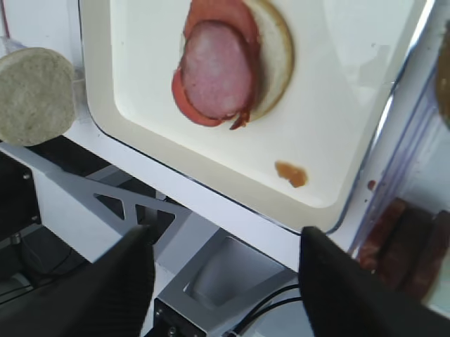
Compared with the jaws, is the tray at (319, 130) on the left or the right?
Right
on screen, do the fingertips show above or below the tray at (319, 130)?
Below
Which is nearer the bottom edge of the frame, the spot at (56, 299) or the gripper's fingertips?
The spot at (56, 299)
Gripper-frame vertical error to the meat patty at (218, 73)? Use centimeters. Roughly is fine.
Up: 4 cm
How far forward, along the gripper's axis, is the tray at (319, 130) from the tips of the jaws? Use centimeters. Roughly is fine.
12 cm
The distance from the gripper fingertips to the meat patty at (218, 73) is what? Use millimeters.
128 mm
